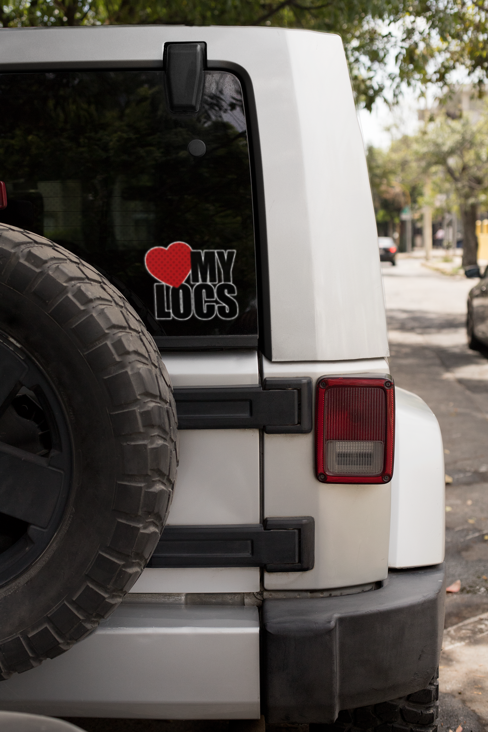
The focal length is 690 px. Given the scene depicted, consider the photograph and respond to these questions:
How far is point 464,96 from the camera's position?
51781 millimetres

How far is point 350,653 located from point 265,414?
0.64 metres

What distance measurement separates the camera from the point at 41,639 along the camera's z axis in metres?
1.55

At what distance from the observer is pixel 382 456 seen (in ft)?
5.90

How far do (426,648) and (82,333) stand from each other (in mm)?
1212

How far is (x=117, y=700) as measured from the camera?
1747 mm

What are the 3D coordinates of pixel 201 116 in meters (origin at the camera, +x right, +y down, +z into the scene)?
(-0.11, -0.65, 1.79)

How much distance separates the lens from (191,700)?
5.74 ft

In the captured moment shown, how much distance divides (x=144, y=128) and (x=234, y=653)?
1371 mm

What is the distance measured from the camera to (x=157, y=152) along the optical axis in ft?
5.92

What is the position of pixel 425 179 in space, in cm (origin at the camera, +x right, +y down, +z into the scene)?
(962, -989, 3647)

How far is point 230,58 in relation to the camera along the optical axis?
5.83ft

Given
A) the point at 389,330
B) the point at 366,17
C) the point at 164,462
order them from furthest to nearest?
1. the point at 389,330
2. the point at 366,17
3. the point at 164,462

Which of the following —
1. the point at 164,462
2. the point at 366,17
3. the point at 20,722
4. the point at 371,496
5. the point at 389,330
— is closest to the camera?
the point at 20,722

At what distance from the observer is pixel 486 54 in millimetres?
8312

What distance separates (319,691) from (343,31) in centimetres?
829

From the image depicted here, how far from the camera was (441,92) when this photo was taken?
987cm

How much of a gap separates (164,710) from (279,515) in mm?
577

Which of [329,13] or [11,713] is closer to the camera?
[11,713]

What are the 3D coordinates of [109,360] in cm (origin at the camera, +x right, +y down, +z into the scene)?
(-29, -1, 150)

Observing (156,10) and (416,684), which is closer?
(416,684)

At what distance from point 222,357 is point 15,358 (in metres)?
0.53
